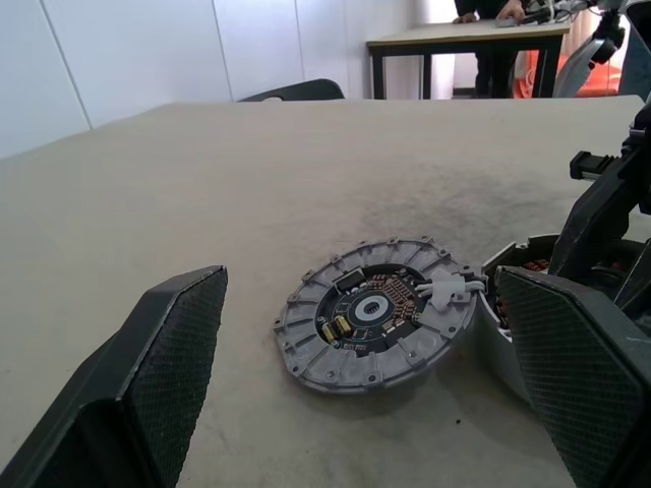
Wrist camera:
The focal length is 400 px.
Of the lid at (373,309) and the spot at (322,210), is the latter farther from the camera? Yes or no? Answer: yes
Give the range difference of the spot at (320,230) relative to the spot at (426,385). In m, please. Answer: 0.124 meters
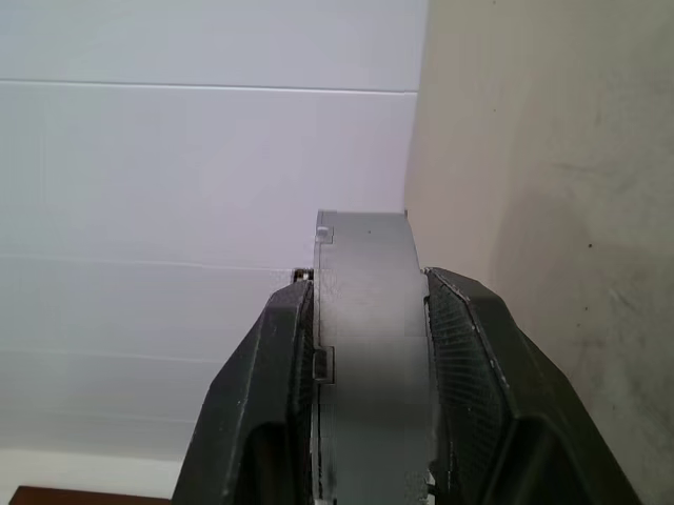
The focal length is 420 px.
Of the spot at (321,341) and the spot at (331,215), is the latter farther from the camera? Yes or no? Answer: yes
